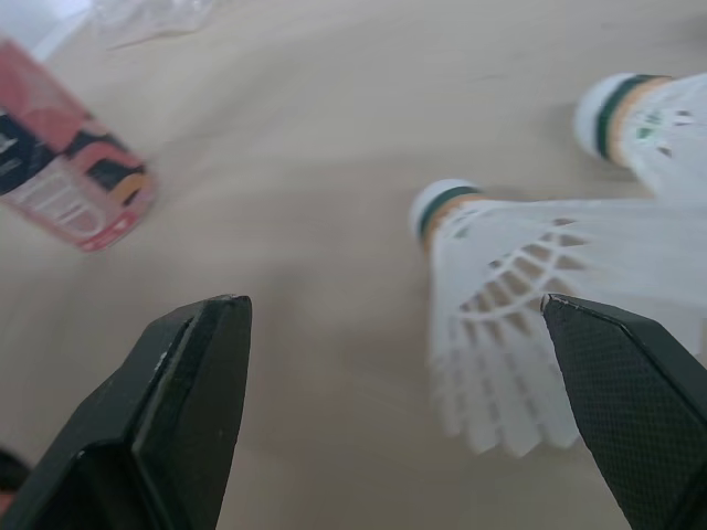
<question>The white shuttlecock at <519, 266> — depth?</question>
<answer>Roughly 12.4 cm from the viewpoint.</answer>
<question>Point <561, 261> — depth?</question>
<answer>Roughly 12.0 cm from the viewpoint.</answer>
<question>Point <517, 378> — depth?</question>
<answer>Roughly 11.1 cm from the viewpoint.</answer>
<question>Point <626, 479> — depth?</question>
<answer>Roughly 7.1 cm from the viewpoint.</answer>
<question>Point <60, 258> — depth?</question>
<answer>Roughly 25.4 cm from the viewpoint.</answer>
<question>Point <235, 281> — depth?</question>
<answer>Roughly 17.5 cm from the viewpoint.</answer>
